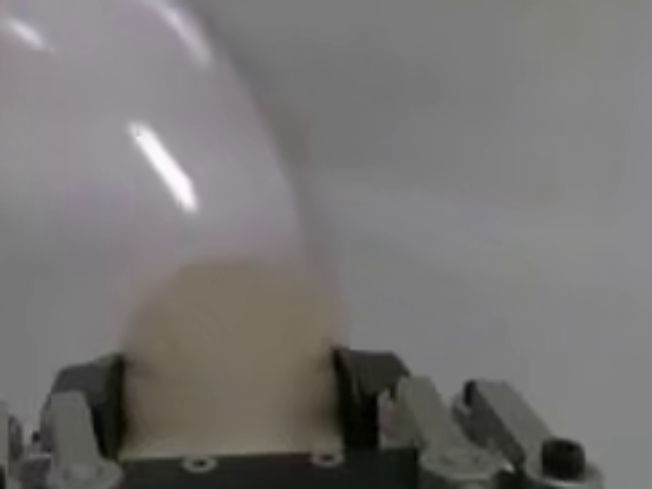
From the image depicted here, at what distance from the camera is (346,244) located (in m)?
0.354

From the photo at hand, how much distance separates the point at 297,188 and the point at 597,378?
158mm

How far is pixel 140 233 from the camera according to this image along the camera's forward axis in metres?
0.310

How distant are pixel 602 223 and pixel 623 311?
3.9 cm

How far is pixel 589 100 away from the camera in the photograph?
1.337 feet

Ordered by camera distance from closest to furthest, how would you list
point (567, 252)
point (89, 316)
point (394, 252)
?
point (89, 316)
point (394, 252)
point (567, 252)

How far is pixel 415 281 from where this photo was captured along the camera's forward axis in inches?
14.44

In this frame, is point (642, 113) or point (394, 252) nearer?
point (394, 252)

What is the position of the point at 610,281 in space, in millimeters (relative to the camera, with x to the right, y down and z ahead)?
(121, 15, 407)

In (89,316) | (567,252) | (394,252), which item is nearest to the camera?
(89,316)

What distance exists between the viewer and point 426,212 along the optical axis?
1.215ft

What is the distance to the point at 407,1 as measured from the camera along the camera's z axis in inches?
14.63

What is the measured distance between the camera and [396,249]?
36.4cm

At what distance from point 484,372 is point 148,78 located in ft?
0.601

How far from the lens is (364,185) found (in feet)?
1.178

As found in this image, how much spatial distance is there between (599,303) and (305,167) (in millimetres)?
147

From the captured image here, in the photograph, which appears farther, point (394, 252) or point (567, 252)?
point (567, 252)

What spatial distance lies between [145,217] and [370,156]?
9.9 centimetres

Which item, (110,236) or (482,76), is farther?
(482,76)

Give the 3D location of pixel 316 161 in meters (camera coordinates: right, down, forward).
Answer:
(-0.005, -0.033, 0.350)

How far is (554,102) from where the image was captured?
399mm

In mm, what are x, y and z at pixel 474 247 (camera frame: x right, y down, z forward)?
(59, 0, 379)

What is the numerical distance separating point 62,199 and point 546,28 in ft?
0.746
